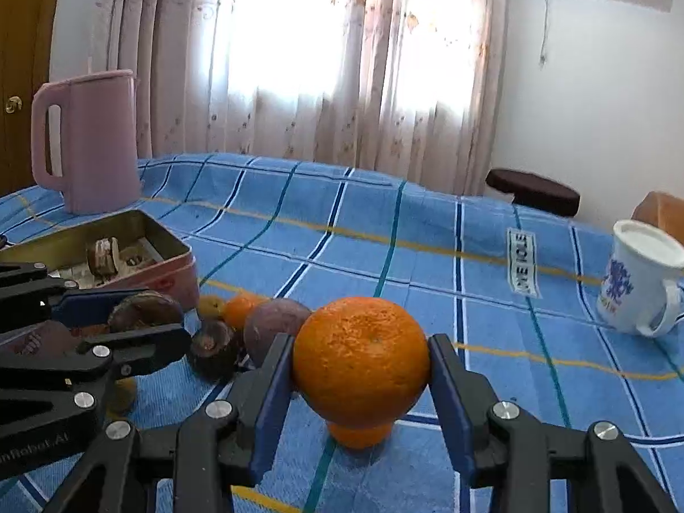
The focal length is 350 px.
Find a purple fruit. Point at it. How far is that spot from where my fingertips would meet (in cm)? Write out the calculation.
Where the fingertips would meet: at (362, 348), depth ≈ 12.9 cm
Purple fruit: at (271, 318), depth ≈ 19.8 cm
Ahead = object depth - fingertip depth = 19.8 - 12.9 = 6.9 cm
Right of the fingertips ≈ -5.3 cm
Down from the fingertips ≈ 0.2 cm
Total distance = √(ahead² + right² + down²) = √(6.9² + (-5.3)² + 0.2²) = 8.7 cm
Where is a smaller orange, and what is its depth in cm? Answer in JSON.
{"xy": [236, 310], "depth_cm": 23.0}
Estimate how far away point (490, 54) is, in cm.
199.5
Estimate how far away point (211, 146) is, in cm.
109.5
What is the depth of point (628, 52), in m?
1.489
